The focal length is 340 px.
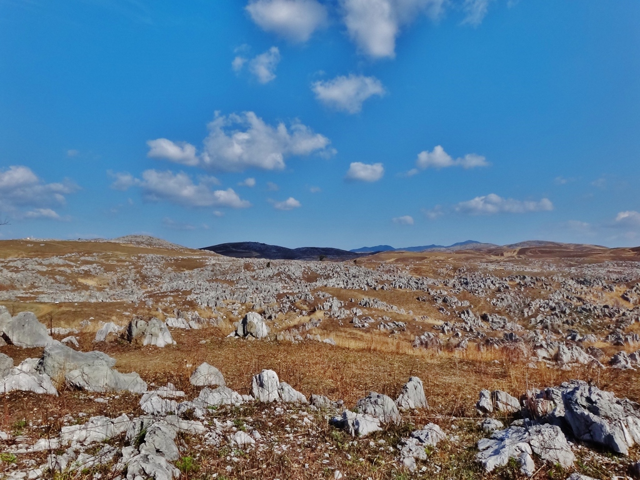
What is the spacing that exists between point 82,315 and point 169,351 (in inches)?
353

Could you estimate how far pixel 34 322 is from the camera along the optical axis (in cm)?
1377

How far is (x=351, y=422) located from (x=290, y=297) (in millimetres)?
22795

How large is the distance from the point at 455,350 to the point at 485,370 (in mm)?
4126

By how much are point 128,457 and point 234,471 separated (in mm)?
1704

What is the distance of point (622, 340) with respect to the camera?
66.0ft

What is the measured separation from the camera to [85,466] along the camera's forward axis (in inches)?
208

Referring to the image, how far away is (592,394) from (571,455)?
5.74 feet

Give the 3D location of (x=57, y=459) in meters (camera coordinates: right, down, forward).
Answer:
(-4.09, 3.42, 5.32)

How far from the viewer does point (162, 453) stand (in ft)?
18.6

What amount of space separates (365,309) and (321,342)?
10.2 m

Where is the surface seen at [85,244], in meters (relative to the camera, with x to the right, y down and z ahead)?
(-48.22, 0.83, 70.25)

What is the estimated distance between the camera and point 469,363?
568 inches

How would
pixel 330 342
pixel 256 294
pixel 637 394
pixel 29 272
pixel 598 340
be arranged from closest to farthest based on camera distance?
pixel 637 394 → pixel 330 342 → pixel 598 340 → pixel 256 294 → pixel 29 272

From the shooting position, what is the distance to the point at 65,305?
69.3ft

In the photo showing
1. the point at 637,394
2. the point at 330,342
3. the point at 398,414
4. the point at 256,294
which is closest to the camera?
the point at 398,414

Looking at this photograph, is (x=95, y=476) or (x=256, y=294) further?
(x=256, y=294)

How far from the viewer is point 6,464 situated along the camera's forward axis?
526cm

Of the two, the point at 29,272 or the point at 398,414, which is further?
the point at 29,272

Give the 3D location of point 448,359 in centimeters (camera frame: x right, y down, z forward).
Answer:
(572, 530, 1522)

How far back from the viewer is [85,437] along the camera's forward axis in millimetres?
6176

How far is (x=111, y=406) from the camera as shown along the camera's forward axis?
7969mm

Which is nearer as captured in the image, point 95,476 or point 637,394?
point 95,476
